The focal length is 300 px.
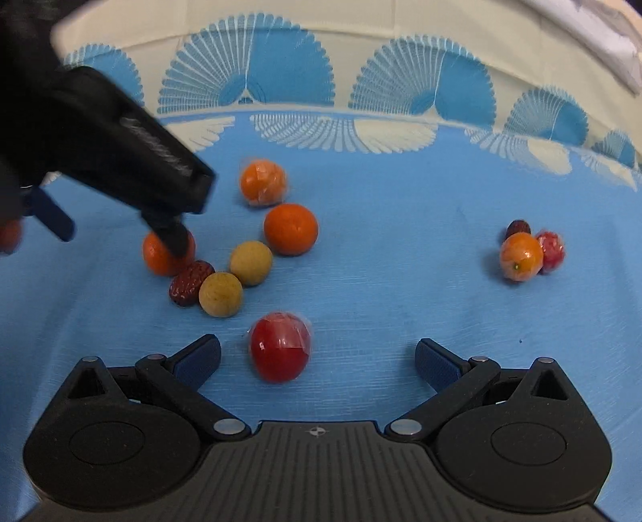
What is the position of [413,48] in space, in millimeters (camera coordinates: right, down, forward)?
(148, -346, 359)

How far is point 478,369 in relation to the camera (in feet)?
0.265

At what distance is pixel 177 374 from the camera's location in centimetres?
8.9

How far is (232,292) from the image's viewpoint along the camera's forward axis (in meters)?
0.157

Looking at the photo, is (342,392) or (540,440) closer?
(540,440)

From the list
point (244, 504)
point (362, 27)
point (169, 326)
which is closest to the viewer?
point (244, 504)

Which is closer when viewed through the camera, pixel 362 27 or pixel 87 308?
pixel 87 308

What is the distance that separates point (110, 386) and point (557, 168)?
1.801 ft

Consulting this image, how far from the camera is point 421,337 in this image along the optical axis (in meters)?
0.151

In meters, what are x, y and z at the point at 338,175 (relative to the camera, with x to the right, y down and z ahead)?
(0.019, -0.090, 0.277)

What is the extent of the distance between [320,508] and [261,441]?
21mm

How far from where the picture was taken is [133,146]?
84 millimetres

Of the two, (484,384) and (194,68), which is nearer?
(484,384)

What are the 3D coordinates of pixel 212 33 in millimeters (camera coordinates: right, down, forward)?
(-158, -351, 321)

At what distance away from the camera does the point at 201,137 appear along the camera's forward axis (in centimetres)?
36.2

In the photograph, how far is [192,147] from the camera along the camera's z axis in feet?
1.128

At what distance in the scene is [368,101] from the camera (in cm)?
41.1

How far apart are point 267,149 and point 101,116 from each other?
0.884 ft

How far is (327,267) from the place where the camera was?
7.42 inches

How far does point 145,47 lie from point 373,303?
494 millimetres

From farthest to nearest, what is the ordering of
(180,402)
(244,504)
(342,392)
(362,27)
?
(362,27), (342,392), (180,402), (244,504)
